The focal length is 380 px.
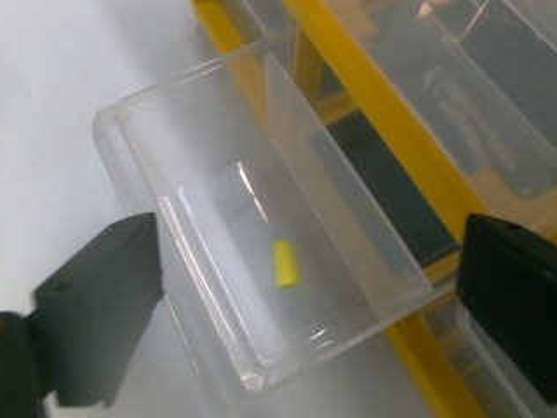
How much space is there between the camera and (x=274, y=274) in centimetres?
22.6

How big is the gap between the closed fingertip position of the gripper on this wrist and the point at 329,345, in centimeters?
4.2

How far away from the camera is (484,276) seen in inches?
3.20

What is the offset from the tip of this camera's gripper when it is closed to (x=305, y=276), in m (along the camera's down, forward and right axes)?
(0.033, 0.113, 0.008)

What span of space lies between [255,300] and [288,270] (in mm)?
42

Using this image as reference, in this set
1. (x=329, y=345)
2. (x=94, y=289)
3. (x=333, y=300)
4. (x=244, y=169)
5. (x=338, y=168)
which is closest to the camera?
(x=94, y=289)

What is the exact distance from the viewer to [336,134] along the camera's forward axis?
24.4 centimetres

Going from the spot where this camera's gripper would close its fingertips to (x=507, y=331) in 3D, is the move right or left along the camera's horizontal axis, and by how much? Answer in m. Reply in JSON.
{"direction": "right", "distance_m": 0.038}

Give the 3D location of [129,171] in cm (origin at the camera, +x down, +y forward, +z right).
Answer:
(-1.4, 13.6, -5.4)

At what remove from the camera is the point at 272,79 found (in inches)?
6.57

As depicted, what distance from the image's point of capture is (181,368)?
208 mm

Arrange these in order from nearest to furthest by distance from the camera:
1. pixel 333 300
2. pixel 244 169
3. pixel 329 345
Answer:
pixel 329 345 < pixel 333 300 < pixel 244 169

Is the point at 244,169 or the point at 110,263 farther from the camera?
the point at 244,169

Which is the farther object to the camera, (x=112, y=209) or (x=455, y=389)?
(x=112, y=209)

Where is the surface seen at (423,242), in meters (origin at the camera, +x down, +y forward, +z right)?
(0.020, 0.225, 0.086)

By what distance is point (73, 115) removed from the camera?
10.28 inches

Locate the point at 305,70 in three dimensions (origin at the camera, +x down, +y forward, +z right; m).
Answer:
(-0.066, 0.181, 0.013)

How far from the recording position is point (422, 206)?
23.2cm

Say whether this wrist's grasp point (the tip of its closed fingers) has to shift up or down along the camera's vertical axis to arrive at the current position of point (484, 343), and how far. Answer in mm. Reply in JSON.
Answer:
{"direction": "down", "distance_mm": 49}

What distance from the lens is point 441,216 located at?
0.406 ft

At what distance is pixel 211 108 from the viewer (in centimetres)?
17.4

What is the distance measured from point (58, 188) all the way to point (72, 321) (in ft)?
0.698

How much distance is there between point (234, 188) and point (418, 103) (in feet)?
0.467

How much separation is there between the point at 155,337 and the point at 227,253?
0.062m

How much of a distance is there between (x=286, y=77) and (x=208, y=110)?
1.65 inches

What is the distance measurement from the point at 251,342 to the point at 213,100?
0.132 m
